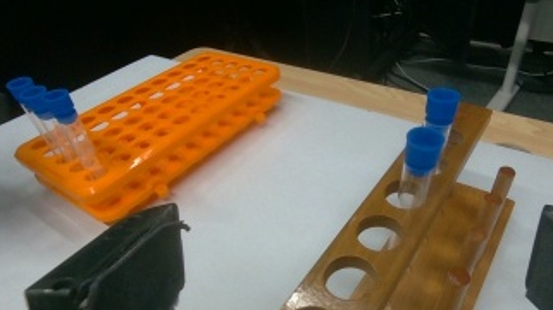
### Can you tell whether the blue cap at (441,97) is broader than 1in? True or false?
False

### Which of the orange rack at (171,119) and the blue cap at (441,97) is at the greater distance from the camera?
The orange rack

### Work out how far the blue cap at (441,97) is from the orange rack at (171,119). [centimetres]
25.6cm

